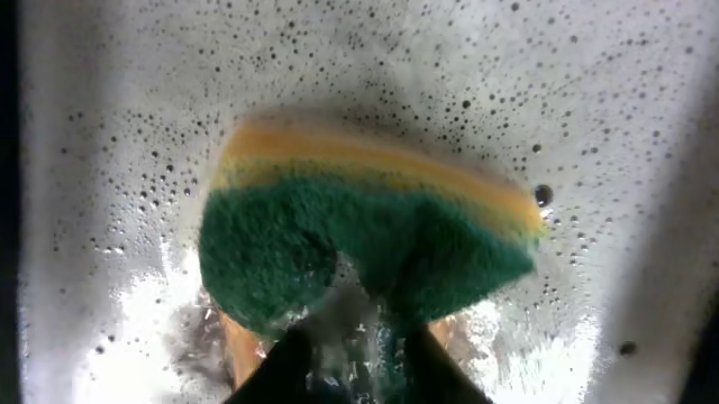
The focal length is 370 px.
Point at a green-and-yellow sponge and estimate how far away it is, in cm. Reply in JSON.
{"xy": [360, 237], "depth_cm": 7.7}
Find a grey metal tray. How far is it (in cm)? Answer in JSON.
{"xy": [114, 112], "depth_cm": 9.0}
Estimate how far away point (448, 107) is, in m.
0.087
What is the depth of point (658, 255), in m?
0.091
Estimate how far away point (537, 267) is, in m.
0.093
